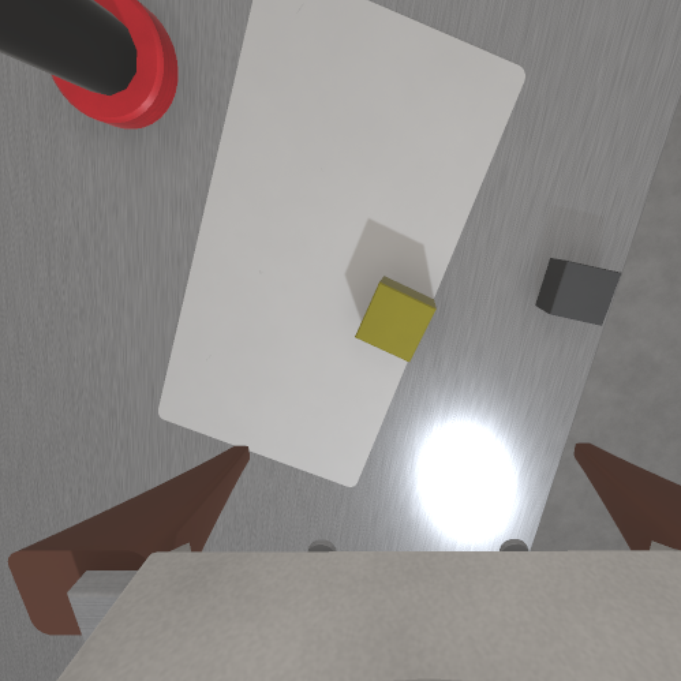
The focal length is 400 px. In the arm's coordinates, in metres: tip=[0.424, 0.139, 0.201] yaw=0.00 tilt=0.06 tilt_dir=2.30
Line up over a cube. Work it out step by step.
Cube: pixel (396, 318)
Where the gripper would land: (414, 327)
Error right in the picture ≈ -0.013 m
Error up in the picture ≈ 0.007 m
Picture right, in the arm's axes = (cos(yaw), sin(yaw)) = (cos(0.00), sin(0.00)) = (1.000, 0.000)
Picture up, in the arm's axes = (-sin(yaw), cos(yaw)) = (0.000, 1.000)
Move = error right · picture right + error up · picture up = -0.013 · (1.000, 0.000) + 0.007 · (0.000, 1.000) = (-0.013, 0.007) m
New position = tip + move = (0.424, 0.139) + (-0.013, 0.007) = (0.411, 0.146) m
Length of the move = √((-0.013)² + 0.007²) = 0.015 m
Lined up to begin with (within 0.02 m)? 0.015 < 0.02, so yes
